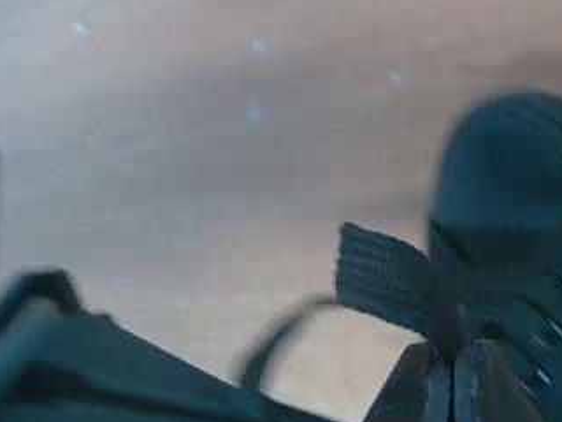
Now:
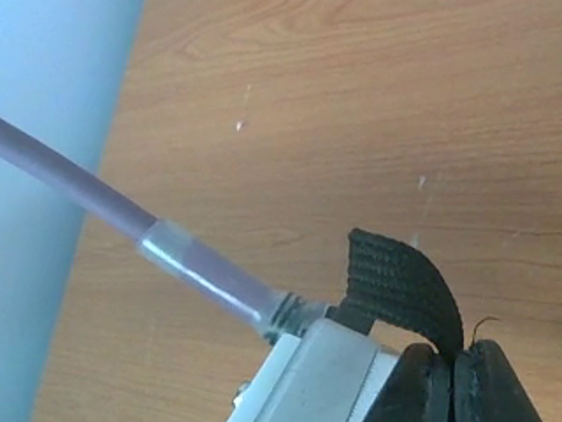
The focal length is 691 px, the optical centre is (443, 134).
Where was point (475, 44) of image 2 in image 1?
out of view
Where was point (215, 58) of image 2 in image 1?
out of view
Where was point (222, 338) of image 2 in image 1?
[83, 244]
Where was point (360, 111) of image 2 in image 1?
out of view
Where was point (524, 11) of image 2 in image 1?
out of view
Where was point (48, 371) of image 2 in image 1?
out of view
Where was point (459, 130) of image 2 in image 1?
out of view
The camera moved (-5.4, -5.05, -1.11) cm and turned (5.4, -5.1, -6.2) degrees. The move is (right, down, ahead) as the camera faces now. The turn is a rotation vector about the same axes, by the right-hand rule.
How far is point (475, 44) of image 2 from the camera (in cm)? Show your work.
Match in image 1: out of view, so can't triangulate
Depth by eye ~ 42.9 cm
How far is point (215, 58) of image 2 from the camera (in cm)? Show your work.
Match in image 1: out of view, so can't triangulate
Depth by eye ~ 61.1 cm
